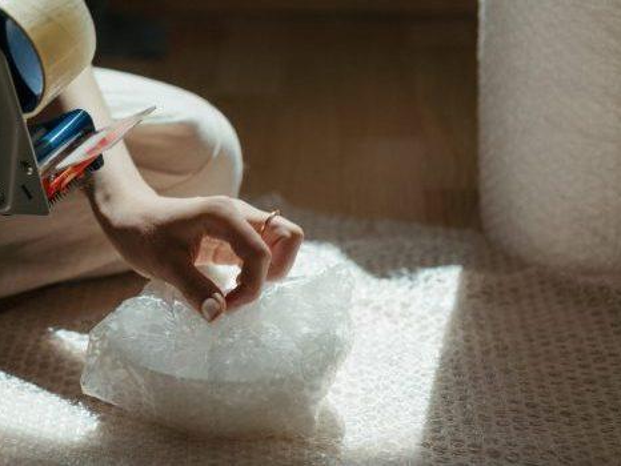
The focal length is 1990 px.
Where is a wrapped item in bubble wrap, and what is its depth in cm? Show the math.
Location: (225, 357)
Edge pixels: (81, 376), (351, 338)
Size in the image = √((351 - 81)² + (376 - 338)²) = 273 px
Actual size ≈ 18.0 cm
Distance = focal length · actual size / size in the image = 1990 · 18.0 / 273 = 131.2 cm
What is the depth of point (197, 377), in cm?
129.7
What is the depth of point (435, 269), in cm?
156.2
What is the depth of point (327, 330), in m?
1.327
